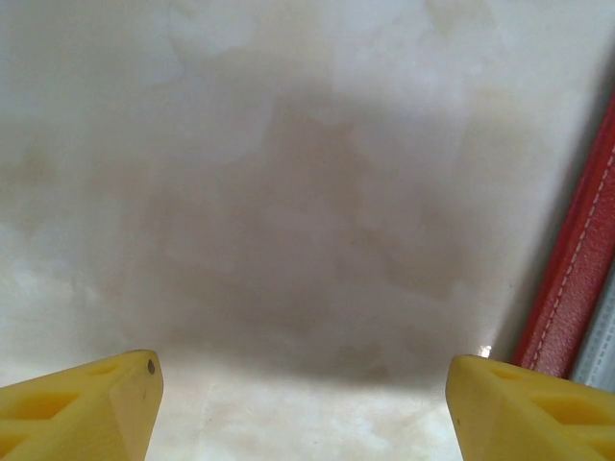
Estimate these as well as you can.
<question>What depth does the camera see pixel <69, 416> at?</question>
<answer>6.1 cm.</answer>
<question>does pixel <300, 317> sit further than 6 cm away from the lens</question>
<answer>Yes.</answer>
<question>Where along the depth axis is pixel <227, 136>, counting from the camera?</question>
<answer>9.5 cm.</answer>
